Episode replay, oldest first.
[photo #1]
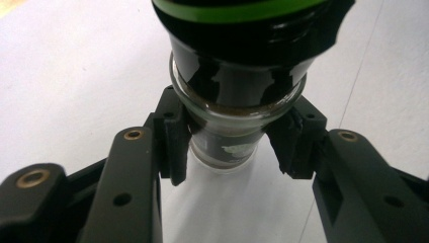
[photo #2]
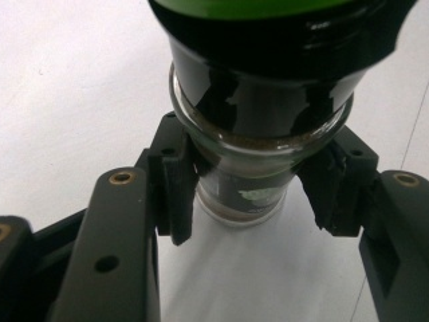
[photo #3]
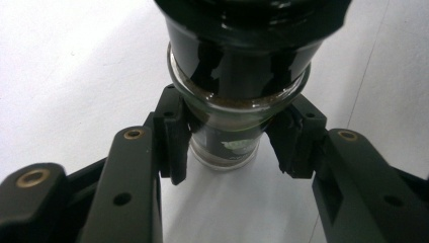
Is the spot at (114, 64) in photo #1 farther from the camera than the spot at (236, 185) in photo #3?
Yep.

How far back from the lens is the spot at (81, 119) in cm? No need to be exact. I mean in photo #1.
16

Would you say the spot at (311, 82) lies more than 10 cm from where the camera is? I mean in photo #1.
Yep.

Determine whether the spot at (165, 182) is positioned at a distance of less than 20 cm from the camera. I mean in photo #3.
Yep.

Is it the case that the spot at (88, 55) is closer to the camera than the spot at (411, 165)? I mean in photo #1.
Nope.

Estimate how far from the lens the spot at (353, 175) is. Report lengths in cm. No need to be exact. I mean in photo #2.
6

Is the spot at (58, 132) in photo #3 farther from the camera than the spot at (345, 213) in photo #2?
Yep.

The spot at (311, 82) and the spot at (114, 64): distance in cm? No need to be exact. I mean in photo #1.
16

